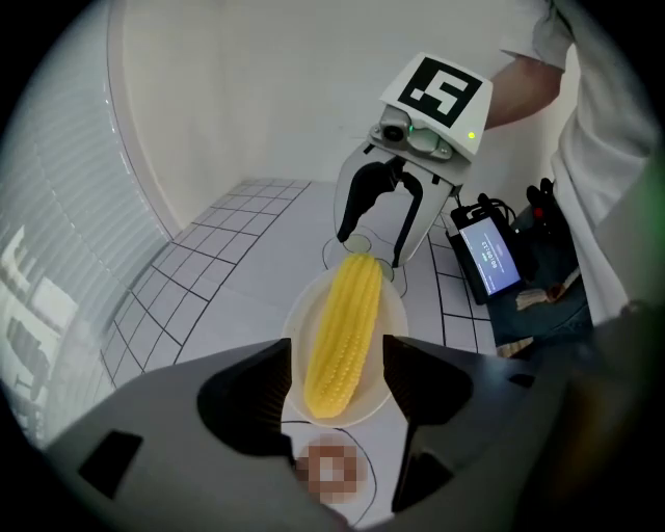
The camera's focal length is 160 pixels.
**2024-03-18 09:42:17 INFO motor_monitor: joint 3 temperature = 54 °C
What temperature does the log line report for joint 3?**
The log line reports a temperature of 54 °C for joint 3.

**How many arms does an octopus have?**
An octopus has eight arms.

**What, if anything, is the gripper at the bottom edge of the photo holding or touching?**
The gripper's jaws are positioned on either side of a white dish, but it is not clear whether they are touching it.

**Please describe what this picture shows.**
The picture shows a wide-angle view from a gripper facing a yellow ear of corn on a white dish, with a second gripper bearing a black-and-white marker above it and part of a person at the right.

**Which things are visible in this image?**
Visible are an ear of corn, a white dish, two grippers, a black-and-white square marker, a device with a lit screen, part of a person, and a white surface with black grid lines.

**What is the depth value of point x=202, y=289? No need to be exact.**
0.18 m

